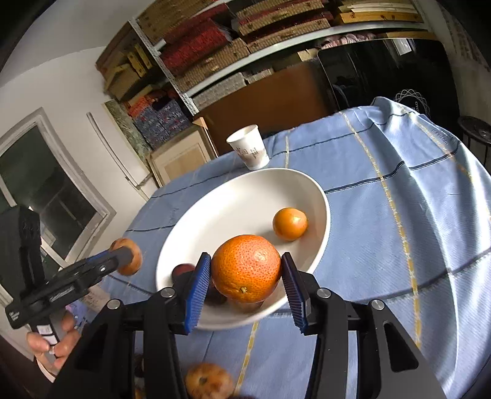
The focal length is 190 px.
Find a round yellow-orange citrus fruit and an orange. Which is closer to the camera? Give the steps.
Round yellow-orange citrus fruit: at (290, 222), depth: about 19.8 cm
Orange: at (246, 270), depth: about 10.3 cm
Compare the depths: 10.3 < 19.8
Closer: orange
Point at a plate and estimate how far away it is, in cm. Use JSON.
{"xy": [244, 205], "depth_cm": 31.5}
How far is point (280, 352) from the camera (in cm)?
13.4
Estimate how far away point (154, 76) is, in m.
1.174
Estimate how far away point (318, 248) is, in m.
0.159
